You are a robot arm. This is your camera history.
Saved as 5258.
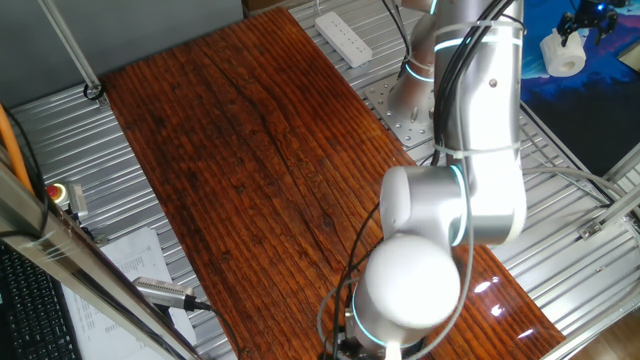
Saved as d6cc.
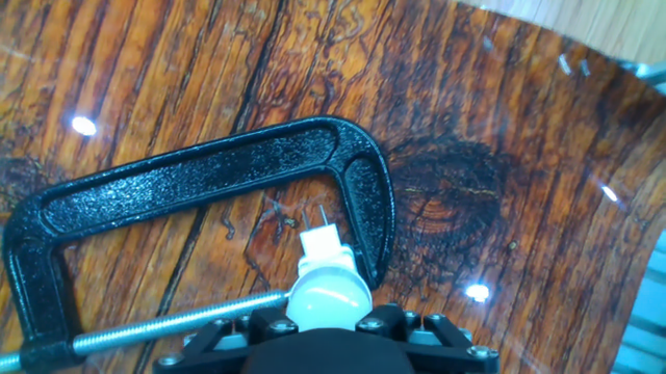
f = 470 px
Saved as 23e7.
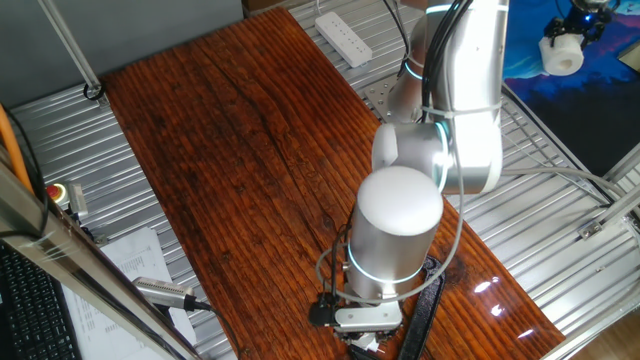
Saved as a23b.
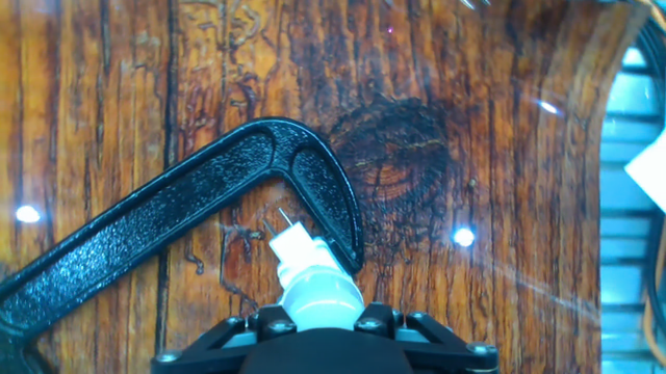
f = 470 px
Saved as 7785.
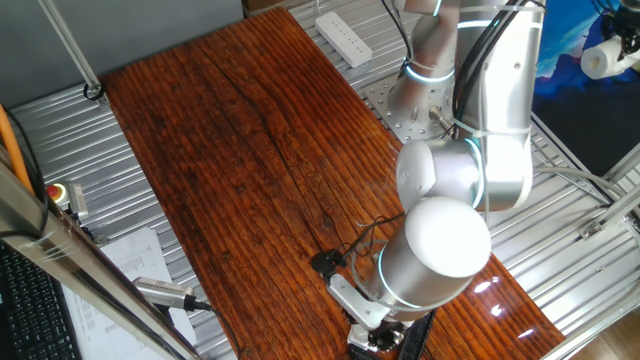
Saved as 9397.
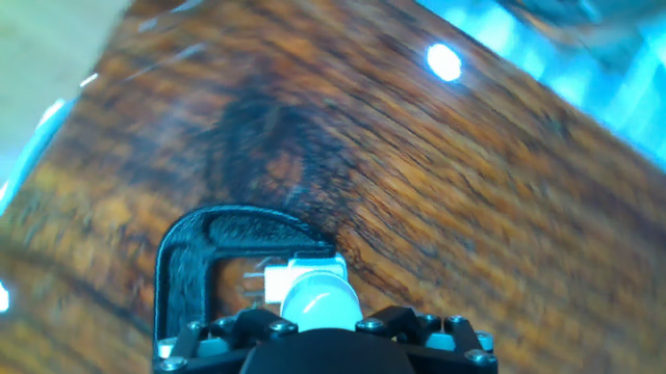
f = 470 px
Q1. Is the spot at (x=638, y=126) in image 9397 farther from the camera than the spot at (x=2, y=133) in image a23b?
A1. yes

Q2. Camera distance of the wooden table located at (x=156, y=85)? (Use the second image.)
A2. 36.4 centimeters

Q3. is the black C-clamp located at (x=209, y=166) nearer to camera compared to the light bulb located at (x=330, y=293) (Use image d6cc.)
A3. no

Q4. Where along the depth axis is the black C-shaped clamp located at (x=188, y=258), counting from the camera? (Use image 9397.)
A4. 36.3 centimeters

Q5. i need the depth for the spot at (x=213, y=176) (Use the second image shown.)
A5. 35.5 centimeters

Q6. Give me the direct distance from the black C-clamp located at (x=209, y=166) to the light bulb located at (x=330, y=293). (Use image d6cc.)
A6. 15.1 centimeters

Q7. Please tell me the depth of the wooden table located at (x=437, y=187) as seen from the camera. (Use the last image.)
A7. 38.7 centimeters

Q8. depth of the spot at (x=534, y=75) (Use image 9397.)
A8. 38.7 centimeters

